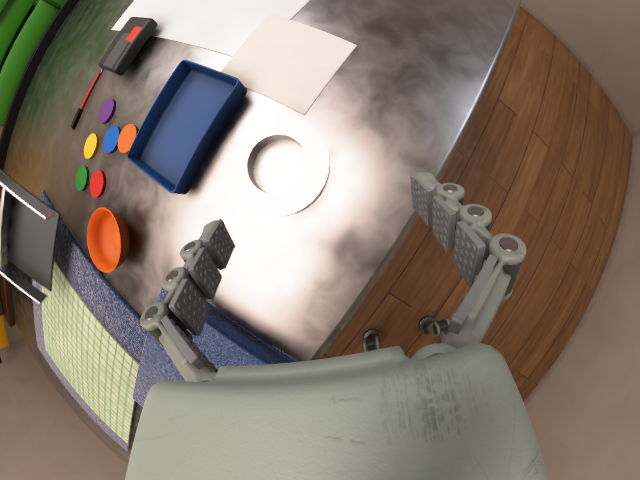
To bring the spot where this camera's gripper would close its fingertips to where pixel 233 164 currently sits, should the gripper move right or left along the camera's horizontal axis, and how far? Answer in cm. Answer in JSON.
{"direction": "left", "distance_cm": 10.8}

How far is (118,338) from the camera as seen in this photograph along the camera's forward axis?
36.5cm

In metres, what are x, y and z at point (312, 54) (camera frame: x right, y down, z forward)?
(-0.011, -0.264, 0.289)

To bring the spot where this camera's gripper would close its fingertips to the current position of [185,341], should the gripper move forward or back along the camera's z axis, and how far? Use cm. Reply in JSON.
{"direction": "back", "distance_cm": 7.5}

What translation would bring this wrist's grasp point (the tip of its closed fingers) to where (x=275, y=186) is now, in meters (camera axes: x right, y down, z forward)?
(-0.056, -0.052, 0.169)

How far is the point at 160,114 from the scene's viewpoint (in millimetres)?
314

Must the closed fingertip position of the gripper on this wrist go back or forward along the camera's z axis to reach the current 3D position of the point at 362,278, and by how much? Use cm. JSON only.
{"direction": "forward", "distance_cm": 16.9}

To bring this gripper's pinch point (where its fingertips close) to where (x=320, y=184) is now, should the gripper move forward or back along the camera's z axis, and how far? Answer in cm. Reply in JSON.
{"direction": "forward", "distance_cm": 14.1}

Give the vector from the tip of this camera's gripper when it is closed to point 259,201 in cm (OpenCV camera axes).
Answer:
(-7.2, -3.0, 15.0)

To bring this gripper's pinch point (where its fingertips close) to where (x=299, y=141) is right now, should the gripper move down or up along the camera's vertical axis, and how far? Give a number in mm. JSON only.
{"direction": "up", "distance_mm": 102}

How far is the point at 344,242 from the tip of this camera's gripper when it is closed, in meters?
0.172

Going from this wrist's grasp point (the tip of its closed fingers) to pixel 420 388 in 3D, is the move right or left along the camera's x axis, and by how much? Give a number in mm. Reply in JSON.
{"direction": "right", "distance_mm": 19}

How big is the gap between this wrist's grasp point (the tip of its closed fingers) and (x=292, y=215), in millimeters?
174

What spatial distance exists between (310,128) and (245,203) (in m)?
0.122

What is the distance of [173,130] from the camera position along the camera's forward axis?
320mm

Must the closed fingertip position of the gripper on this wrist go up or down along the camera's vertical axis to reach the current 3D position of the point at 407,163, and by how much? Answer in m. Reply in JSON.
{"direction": "up", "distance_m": 0.081}

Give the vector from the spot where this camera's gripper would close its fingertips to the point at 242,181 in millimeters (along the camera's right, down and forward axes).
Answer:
(-95, -56, 150)

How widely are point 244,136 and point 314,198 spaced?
123 millimetres

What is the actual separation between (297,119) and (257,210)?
0.123 m

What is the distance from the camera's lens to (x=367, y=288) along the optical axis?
12.61 inches
